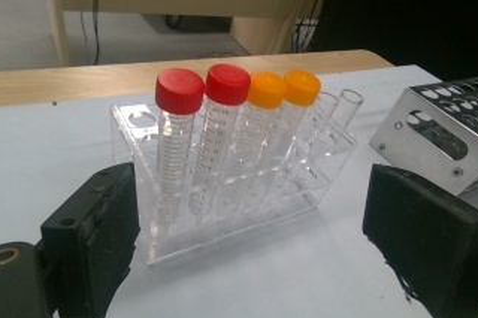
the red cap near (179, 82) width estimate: 1.9 cm.
